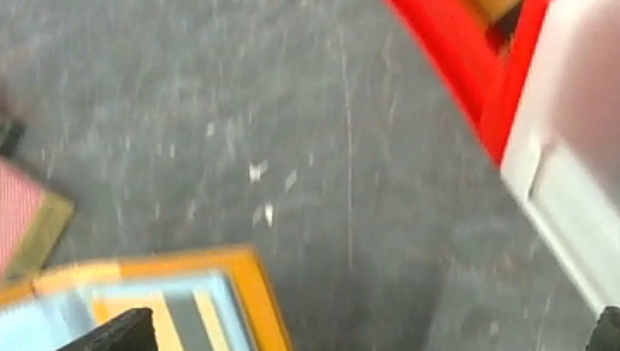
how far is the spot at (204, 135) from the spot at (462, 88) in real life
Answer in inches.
6.6 inches
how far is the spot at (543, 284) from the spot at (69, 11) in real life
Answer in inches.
15.5 inches
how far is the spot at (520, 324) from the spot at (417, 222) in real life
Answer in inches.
2.3 inches
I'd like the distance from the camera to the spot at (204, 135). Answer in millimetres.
378 millimetres
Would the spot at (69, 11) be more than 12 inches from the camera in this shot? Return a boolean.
true
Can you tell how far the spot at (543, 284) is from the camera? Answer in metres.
0.237 metres
